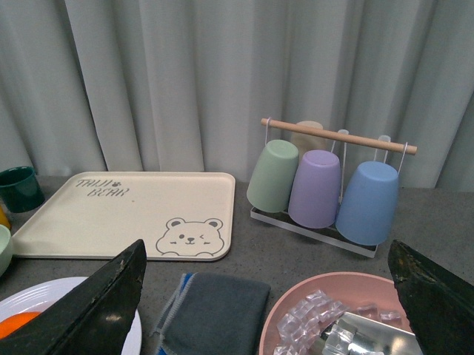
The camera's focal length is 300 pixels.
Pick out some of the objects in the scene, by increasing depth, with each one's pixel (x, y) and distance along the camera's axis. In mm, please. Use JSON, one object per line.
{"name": "pink bowl", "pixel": [355, 290], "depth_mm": 328}
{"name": "dark gray cloth", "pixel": [208, 313], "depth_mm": 371}
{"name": "white plate", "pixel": [40, 297], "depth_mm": 397}
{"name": "blue cup", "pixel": [368, 205], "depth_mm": 404}
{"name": "purple cup", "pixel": [313, 203], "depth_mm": 442}
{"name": "light green cup", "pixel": [6, 242], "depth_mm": 445}
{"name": "light green cup", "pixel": [269, 190], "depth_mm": 479}
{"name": "cup drying rack", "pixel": [330, 235], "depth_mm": 501}
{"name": "orange object", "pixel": [4, 220], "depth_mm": 540}
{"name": "dark green cup", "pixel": [20, 190], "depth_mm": 576}
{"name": "beige bear tray", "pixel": [93, 215], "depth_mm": 577}

